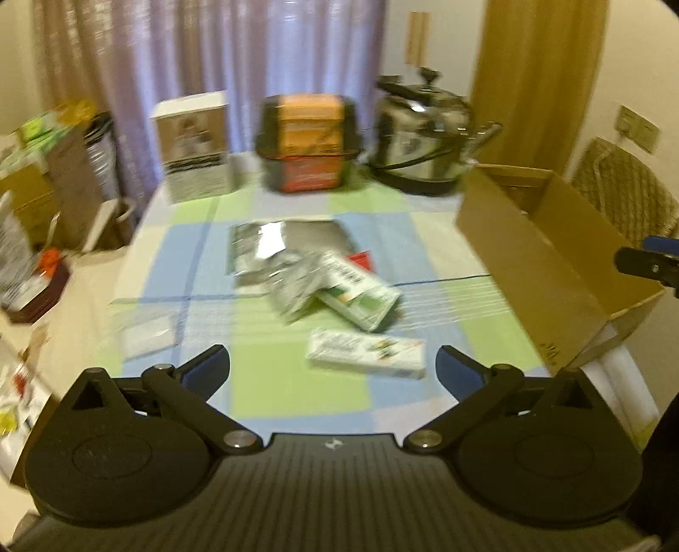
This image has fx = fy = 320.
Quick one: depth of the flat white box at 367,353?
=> 32.8 cm
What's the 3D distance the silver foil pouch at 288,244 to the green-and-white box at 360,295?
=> 12.0 cm
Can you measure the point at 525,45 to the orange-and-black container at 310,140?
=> 67.5 cm
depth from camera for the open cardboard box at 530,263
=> 36.2 cm
